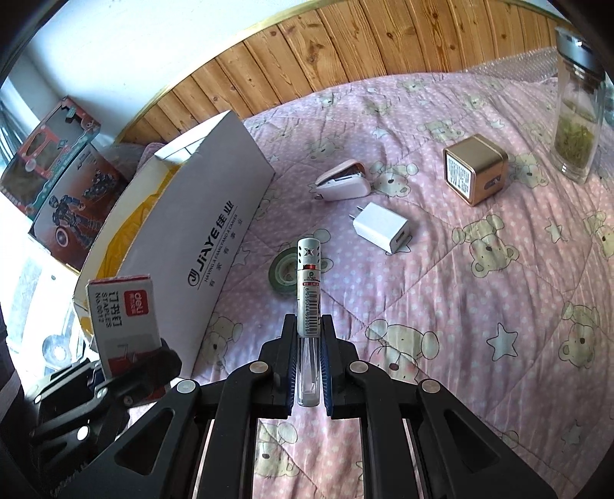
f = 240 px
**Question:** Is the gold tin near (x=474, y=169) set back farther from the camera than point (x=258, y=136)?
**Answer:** no

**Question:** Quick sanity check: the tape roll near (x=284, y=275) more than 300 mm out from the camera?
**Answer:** no

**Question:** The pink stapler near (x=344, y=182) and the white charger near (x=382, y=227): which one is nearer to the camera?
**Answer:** The white charger is closer to the camera.

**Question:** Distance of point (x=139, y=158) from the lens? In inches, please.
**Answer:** I'd say 25.9 in.

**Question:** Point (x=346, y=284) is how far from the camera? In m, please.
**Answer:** Maybe 0.200 m.

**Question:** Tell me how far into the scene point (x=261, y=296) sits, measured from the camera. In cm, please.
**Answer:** About 23.0 cm from the camera.

